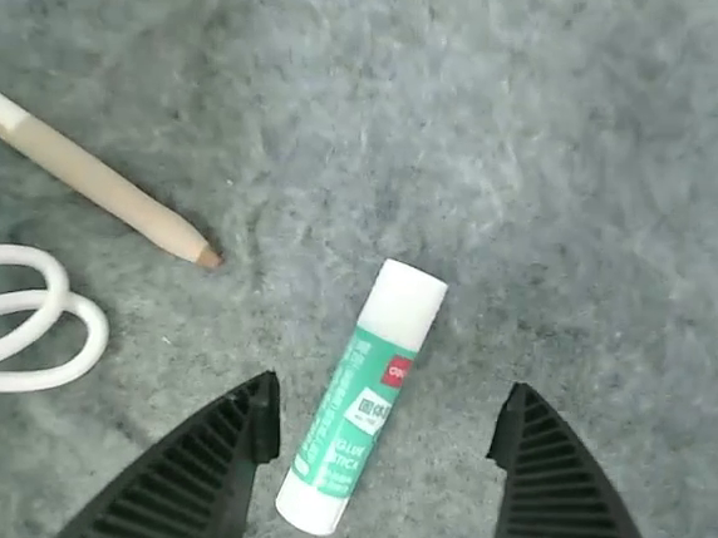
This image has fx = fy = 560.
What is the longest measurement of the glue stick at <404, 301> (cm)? 8.4
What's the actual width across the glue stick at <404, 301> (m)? 0.019
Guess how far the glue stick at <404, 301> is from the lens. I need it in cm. 16.5
